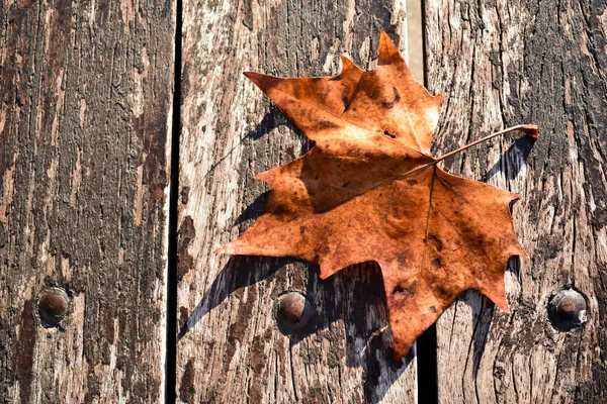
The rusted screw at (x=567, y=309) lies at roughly 370 mm from the camera.
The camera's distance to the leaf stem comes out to 369 mm.
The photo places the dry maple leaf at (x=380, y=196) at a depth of 363 mm.
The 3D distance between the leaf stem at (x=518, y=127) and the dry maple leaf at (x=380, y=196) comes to 76 mm.
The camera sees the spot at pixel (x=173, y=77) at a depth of 392 mm.
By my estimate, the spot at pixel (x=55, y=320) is 380 mm from the camera.
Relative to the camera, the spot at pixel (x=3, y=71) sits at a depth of 396 mm.
